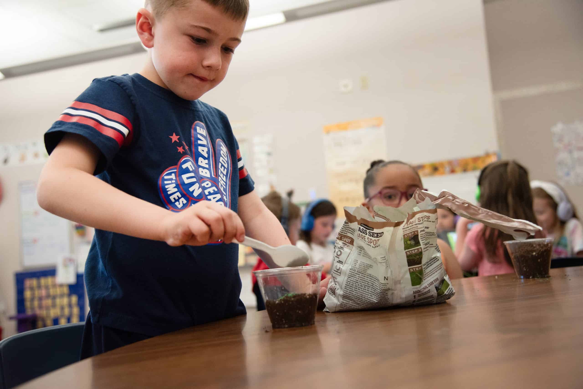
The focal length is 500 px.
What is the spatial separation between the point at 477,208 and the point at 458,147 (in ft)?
9.10

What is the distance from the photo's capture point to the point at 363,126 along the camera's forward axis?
3717mm

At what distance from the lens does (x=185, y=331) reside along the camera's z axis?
0.72 metres

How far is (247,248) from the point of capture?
3.88 meters

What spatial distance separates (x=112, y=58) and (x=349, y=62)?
2008mm

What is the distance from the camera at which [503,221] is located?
898 millimetres

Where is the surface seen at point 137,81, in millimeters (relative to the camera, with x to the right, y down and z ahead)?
(-269, -199, 880)

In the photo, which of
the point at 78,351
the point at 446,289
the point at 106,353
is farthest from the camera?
the point at 78,351

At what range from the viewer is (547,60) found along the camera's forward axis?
376 centimetres

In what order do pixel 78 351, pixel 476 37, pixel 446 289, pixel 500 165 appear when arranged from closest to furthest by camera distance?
pixel 446 289 < pixel 78 351 < pixel 500 165 < pixel 476 37

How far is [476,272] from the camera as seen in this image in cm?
204

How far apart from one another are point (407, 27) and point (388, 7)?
0.20 m

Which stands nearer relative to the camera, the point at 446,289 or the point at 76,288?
the point at 446,289

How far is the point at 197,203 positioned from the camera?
0.60m

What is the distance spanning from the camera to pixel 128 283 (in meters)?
0.79

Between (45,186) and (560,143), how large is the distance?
12.6 ft

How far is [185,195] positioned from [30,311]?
4450 millimetres

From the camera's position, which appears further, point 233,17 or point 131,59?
point 131,59

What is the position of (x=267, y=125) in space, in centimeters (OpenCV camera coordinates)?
(-19, -54, 397)

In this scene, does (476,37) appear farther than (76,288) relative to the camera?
No

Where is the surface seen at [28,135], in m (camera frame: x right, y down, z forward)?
(-2.39, -0.54, 4.57)

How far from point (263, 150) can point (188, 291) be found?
318 cm

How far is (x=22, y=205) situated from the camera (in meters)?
4.63
